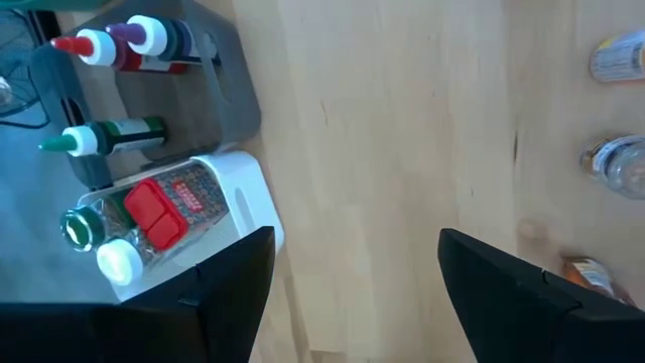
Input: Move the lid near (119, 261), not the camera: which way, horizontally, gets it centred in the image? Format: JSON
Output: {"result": "right"}
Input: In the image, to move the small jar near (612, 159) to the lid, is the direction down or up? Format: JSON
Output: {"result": "down"}
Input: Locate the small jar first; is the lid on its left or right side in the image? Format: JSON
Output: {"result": "left"}
